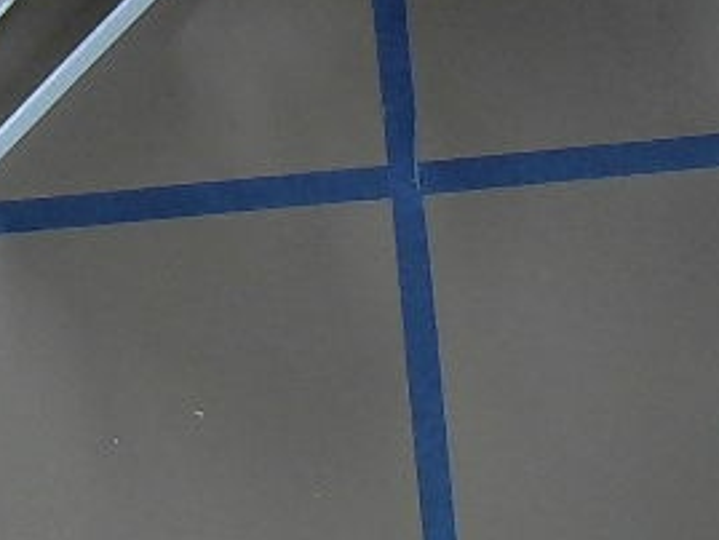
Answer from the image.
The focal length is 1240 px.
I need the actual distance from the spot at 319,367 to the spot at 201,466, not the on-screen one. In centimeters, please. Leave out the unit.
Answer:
4.5
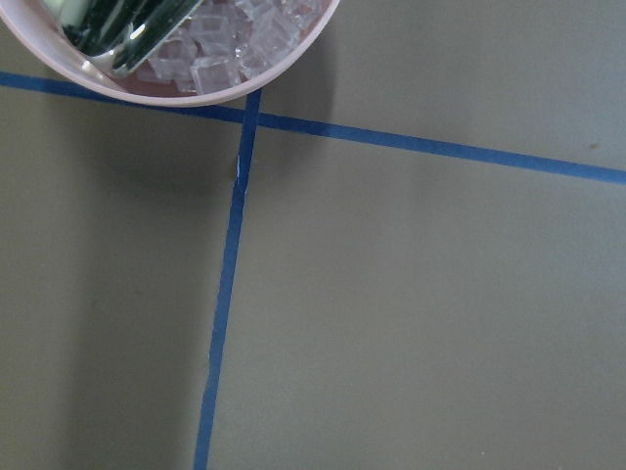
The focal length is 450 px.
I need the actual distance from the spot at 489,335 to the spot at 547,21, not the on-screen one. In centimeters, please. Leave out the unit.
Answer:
23.9
